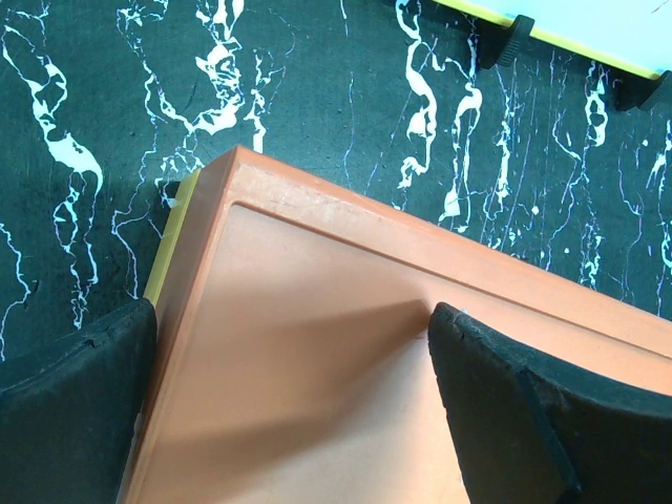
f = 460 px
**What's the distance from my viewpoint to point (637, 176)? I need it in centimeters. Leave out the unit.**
41.2

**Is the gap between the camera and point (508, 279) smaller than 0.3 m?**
Yes.

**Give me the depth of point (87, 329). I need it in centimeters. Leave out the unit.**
10.9

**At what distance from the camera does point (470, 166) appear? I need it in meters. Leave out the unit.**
0.337

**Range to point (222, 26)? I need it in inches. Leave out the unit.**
10.0

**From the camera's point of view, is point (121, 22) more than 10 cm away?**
Yes.

